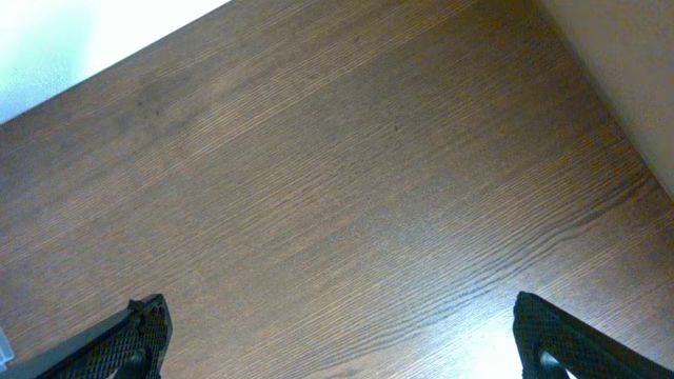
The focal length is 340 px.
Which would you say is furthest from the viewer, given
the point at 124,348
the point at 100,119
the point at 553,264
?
the point at 100,119

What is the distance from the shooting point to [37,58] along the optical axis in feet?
1.094

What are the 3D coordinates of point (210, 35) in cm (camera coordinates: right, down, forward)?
(-14.2, -17.6, 39.1)

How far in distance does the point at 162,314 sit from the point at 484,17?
0.427 m

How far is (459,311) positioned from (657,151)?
0.255m

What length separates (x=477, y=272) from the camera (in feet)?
1.131

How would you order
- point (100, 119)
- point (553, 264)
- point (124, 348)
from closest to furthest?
point (124, 348)
point (553, 264)
point (100, 119)

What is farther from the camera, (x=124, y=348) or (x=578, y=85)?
(x=578, y=85)

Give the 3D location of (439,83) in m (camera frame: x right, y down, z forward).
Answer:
(0.116, -0.114, 0.373)

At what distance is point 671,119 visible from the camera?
12.30 inches

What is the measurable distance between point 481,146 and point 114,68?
1.383ft

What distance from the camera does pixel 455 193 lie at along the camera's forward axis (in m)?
0.356

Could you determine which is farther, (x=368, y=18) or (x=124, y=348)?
(x=368, y=18)

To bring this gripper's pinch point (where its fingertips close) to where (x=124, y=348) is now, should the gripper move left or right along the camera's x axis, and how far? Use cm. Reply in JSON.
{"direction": "left", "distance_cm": 4.7}

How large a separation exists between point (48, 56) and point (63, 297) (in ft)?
0.814

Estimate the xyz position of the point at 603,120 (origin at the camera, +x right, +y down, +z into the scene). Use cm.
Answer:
(28.8, -7.2, 36.1)

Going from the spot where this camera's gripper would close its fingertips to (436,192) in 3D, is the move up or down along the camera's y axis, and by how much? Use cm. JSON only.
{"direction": "up", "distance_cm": 3.1}

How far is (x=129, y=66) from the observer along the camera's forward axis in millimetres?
390

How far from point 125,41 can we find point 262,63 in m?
0.149

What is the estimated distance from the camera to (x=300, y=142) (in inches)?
14.58

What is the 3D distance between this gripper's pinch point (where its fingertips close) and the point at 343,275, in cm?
26.1

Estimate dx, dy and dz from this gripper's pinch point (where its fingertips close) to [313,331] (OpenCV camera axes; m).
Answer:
(-0.021, 0.109, 0.248)

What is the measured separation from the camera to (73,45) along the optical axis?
341 mm

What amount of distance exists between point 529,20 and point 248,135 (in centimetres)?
33.9

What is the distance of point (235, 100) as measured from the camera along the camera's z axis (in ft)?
1.244

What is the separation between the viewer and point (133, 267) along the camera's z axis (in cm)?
35.9
